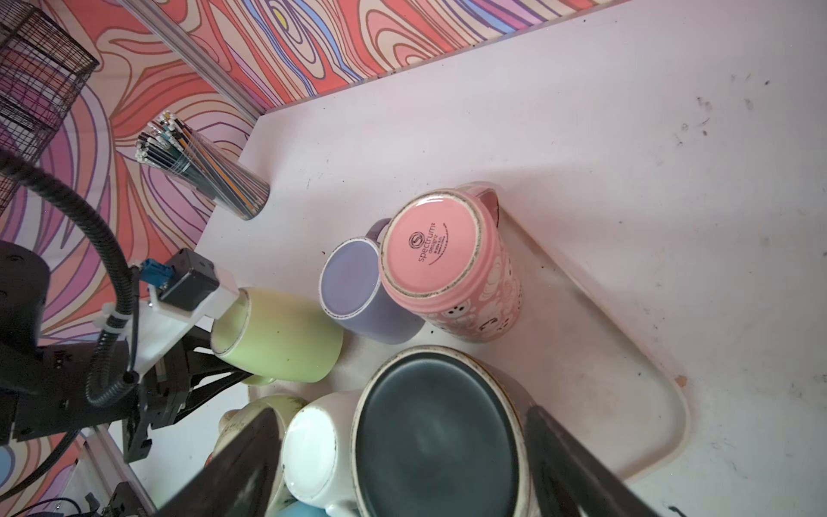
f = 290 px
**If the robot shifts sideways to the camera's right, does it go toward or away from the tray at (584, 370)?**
toward

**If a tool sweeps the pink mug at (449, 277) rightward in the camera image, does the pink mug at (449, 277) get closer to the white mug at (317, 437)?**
no

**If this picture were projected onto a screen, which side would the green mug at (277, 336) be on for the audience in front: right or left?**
left

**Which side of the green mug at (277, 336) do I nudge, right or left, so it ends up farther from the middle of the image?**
right

